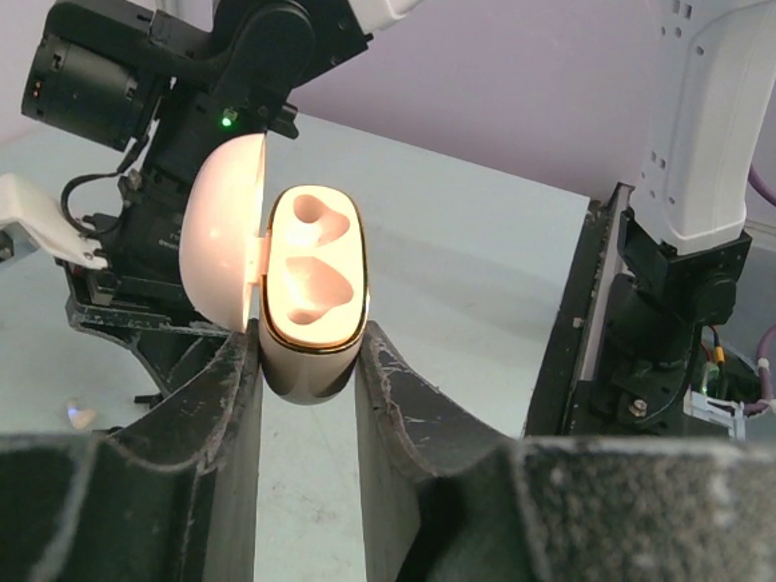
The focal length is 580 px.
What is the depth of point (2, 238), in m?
0.286
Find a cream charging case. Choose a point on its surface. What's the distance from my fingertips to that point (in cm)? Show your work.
Where the fingertips would meet: pixel (315, 331), depth ~ 14.9 cm
Cream charging case: pixel (298, 262), depth ~ 12.5 cm
Ahead = object depth - fingertip depth = 12.5 - 14.9 = -2.4 cm
Right of the fingertips ~ -0.3 cm
Down from the fingertips ~ -1.8 cm
Straight-line distance = sqrt(ahead**2 + right**2 + down**2) = sqrt((-2.4)**2 + (-0.3)**2 + (-1.8)**2) = 3.0 cm
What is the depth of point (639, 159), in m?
0.733
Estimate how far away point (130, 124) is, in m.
0.280
